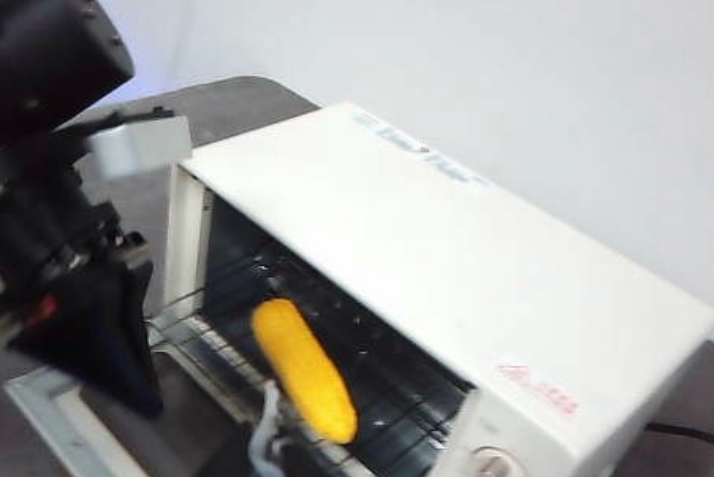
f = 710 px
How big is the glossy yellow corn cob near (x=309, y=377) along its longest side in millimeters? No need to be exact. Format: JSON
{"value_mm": 127}
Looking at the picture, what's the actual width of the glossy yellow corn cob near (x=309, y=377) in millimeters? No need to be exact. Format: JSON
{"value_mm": 41}
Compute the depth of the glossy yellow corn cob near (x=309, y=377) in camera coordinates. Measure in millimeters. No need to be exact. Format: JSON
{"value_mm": 517}
